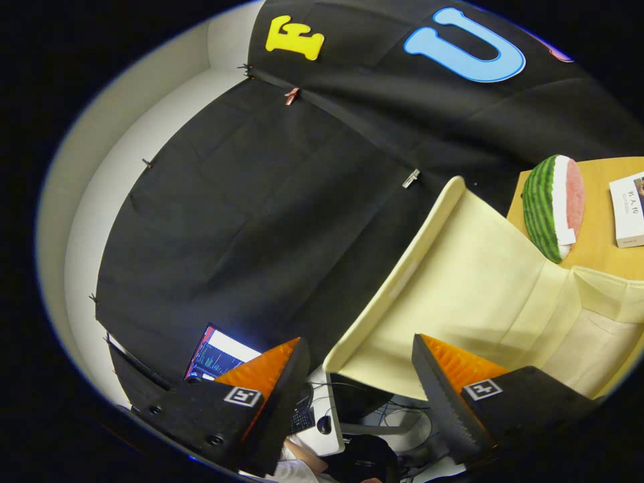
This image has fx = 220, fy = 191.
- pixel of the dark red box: Not in view
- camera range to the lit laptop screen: 64.3 cm
